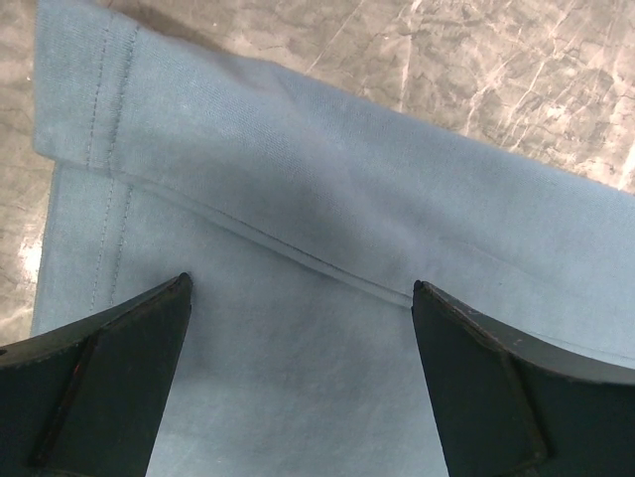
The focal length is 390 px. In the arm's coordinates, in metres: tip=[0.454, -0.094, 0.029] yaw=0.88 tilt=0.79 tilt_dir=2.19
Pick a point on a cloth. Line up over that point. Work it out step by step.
Cloth: pixel (305, 201)
Spot straight below the gripper: (294, 279)
Error right in the image ≈ 0.004 m
Error up in the image ≈ 0.033 m
Image right, in the arm's axes = (cos(yaw), sin(yaw)) = (cos(0.88), sin(0.88)) = (0.637, 0.771)
Image up, in the arm's axes = (-sin(yaw), cos(yaw)) = (-0.771, 0.637)
Move = error right × image right + error up × image up = 0.004 × (0.637, 0.771) + 0.033 × (-0.771, 0.637) = (-0.023, 0.024) m
Target = tip + move = (0.454, -0.094) + (-0.023, 0.024) = (0.431, -0.070) m
Distance to move = √((-0.023)² + 0.024²) = 0.033 m
Lined up already (within 0.02 m)? 0.033 ≥ 0.02, so no
